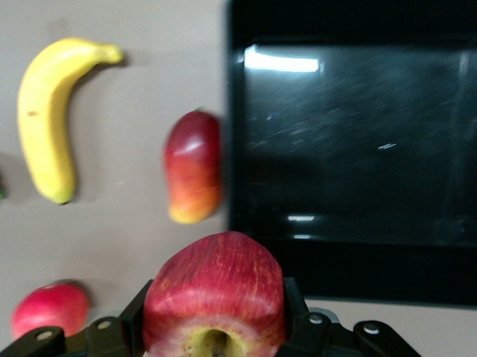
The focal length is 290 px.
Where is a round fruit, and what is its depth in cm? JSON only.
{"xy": [49, 310], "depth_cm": 33.6}
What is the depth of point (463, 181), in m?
0.307
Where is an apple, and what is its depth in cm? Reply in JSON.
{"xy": [215, 298], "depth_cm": 11.3}
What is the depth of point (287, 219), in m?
0.337
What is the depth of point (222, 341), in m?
0.131
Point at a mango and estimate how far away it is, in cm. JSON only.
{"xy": [194, 167], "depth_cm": 27.6}
